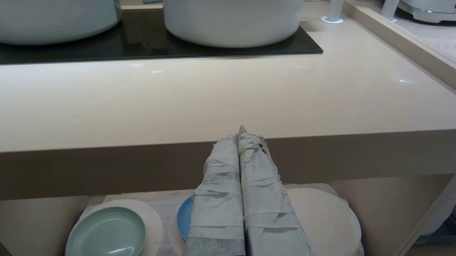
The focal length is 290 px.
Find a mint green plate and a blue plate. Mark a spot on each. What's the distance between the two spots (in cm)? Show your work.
Mint green plate: pixel (106, 239), depth ≈ 72.5 cm
Blue plate: pixel (183, 216), depth ≈ 75.6 cm
Offset across the image ≈ 19.5 cm
Depth offset = 75.6 - 72.5 = 3.1 cm
Straight-line distance = √(offset across the image² + depth offset²) = √(19.5² + 3.1²) = 19.7 cm
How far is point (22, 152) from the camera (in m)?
0.36
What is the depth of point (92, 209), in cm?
79.0
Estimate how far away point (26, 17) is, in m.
0.56
